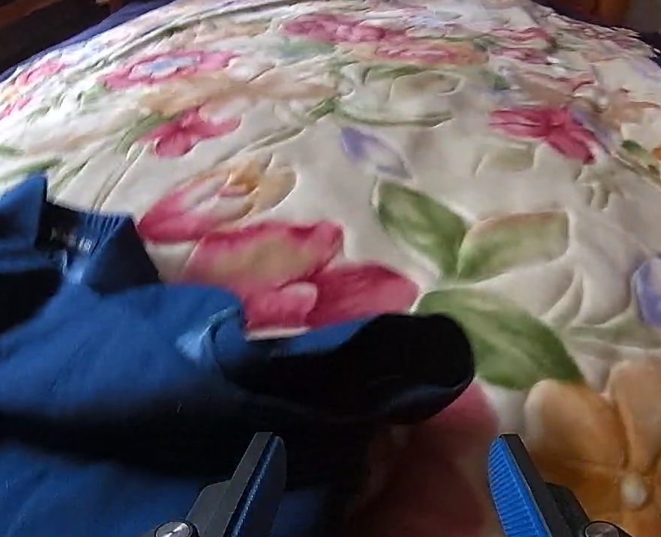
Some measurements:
Query: More than 10 centimetres between the camera and the surface at (x=297, y=269)?
A) No
B) Yes
Result: B)
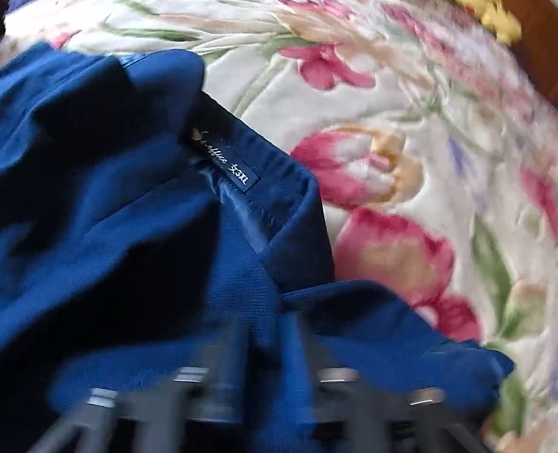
Query: More than 9 centimetres between the camera and the surface at (x=228, y=37)?
A) Yes
B) No
Result: A)
